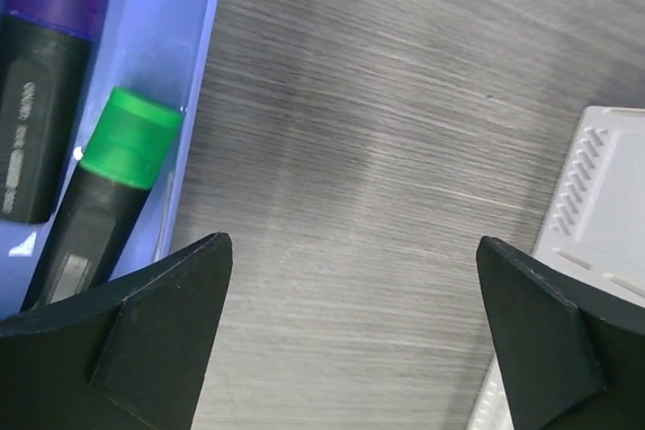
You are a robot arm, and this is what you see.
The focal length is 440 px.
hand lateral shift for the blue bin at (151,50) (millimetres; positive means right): -81
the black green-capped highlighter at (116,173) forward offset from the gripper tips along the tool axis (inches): 1.1
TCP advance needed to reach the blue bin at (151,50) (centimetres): 7.4
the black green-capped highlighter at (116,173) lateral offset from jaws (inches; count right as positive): -3.5
